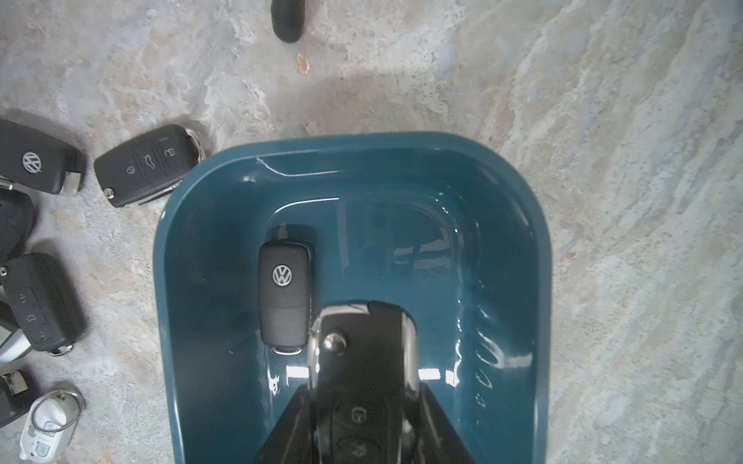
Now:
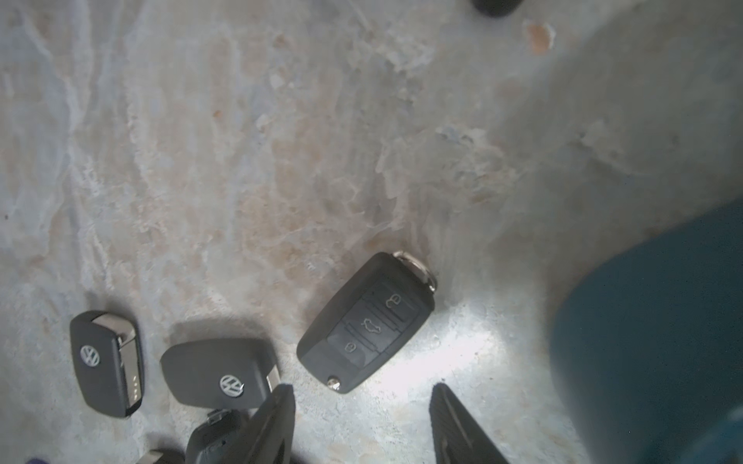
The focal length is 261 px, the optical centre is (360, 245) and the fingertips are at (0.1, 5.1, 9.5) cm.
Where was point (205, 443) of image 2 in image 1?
out of view
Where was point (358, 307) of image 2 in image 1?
[146, 145]
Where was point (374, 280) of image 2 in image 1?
[163, 134]
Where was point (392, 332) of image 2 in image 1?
[160, 172]
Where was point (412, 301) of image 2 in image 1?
[181, 159]
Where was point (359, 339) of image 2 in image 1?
[138, 167]
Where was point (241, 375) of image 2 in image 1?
[44, 159]
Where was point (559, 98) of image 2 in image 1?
[302, 100]
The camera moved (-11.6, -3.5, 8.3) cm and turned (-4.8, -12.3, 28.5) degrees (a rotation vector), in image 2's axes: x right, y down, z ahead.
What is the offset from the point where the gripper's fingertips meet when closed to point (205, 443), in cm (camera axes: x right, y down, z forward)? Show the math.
In image 1: out of view, so can't triangulate
Depth ≈ 14.0 cm
Right of the camera ≈ -8.3 cm
Down from the camera ≈ 10.0 cm
Offset = (right, down, depth) - fingertips = (-8.3, 10.0, 14.0) - (0.1, 5.1, 9.5) = (-8.4, 4.9, 4.5) cm
Between the fingers? no
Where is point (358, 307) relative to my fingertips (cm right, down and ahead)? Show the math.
In image 1: (146, 145)
Lens distortion: small
Without the rotation = (146, 145) rotated by (4.8, 12.3, -28.5) degrees = (200, 225)
Shift in x = 200 - 358 = -158 px
Pixels from centre = 200 - 360 = -160 px
Depth = (focal length × move right - pixels from centre × move ahead) / shift = (261 × (-11.6) - (-160) × 8.3) / (-158) = (-3027.6 - (-1328)) / (-158) = -1699.6 / (-158) = 10.8 cm
Right of the camera ≈ -0.1 cm
Down from the camera ≈ 2.4 cm
Offset = (right, down, depth) - fingertips = (-0.1, 2.4, 10.8) - (0.1, 5.1, 9.5) = (-0.2, -2.7, 1.3) cm
Between the fingers? no
